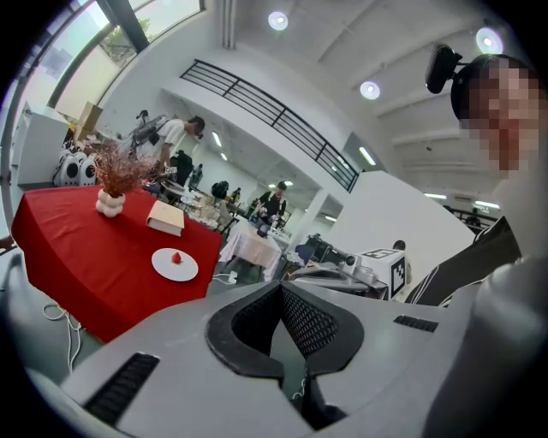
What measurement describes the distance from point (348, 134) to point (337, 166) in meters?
1.305

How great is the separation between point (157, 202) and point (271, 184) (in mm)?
4649

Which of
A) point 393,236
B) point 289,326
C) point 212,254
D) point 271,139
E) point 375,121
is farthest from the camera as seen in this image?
point 375,121

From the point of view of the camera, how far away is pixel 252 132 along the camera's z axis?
2719 millimetres

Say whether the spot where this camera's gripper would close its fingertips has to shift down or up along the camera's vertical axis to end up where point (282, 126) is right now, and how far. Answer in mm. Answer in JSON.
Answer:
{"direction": "up", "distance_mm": 2463}

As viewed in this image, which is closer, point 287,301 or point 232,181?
point 287,301

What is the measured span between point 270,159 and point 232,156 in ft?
6.366

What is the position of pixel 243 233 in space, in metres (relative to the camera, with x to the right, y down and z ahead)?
(-0.399, 0.193, 1.527)

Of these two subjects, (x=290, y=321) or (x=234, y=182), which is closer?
(x=290, y=321)

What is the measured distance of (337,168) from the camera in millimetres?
3642

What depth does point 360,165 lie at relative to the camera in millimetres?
4066

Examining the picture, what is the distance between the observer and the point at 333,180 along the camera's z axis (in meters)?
3.567

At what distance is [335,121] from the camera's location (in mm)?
3322

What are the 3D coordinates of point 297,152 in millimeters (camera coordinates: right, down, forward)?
(536, -1692, 3126)

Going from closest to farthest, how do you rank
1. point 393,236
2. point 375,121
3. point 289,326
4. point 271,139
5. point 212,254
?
1. point 289,326
2. point 212,254
3. point 393,236
4. point 271,139
5. point 375,121

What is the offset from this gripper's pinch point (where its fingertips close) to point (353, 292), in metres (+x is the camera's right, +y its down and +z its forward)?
(0.093, 0.045, 0.034)

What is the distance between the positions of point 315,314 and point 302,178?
3894 millimetres

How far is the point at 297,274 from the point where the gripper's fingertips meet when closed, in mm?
85

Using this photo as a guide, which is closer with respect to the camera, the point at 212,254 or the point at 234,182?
the point at 212,254

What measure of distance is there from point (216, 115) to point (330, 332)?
3.746 meters

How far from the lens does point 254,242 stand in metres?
1.582

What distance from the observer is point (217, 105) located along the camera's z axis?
2.347m

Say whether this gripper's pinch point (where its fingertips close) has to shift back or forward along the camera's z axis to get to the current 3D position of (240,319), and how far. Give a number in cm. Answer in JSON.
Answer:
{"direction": "back", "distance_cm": 4.9}

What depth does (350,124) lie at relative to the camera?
11.076ft

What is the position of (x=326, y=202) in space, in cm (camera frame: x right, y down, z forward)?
(163.9, -51.6, 409.3)

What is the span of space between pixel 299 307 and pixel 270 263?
171.5 cm

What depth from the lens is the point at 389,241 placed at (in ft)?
7.114
